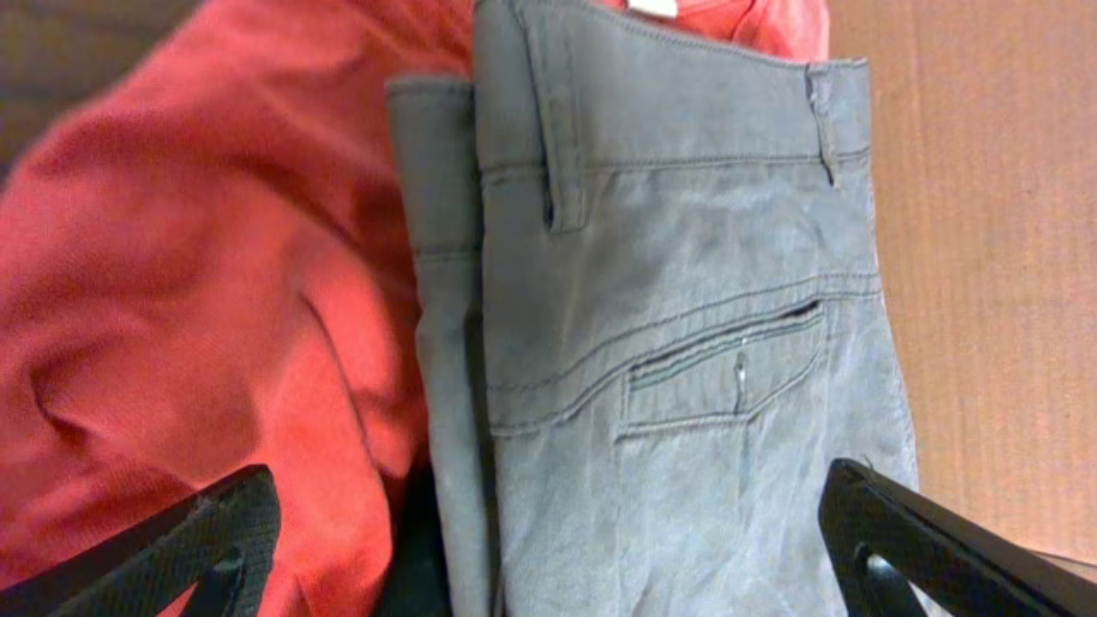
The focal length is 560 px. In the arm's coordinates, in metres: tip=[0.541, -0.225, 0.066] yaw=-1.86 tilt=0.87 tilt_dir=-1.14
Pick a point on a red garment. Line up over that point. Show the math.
Red garment: pixel (211, 314)
Going straight down, the gripper lands at: (434, 477)
Gap right in the image ≈ -0.042 m
Gap up in the image ≈ 0.035 m
Image right, in the arm's axes = (cos(yaw), sin(yaw)) = (cos(-1.86), sin(-1.86)) = (-0.285, -0.958)
Image up, in the arm's axes = (-sin(yaw), cos(yaw)) = (0.958, -0.285)
Move = gap right × image right + gap up × image up = -0.042 × (-0.285, -0.958) + 0.035 × (0.958, -0.285) = (0.046, 0.030) m
New position = tip + move = (0.541, -0.225) + (0.046, 0.030) = (0.587, -0.195) m
Length of the move = √(0.046² + 0.030²) = 0.055 m
Lined up to begin with (within 0.02 m)? 0.055 ≥ 0.02, so no
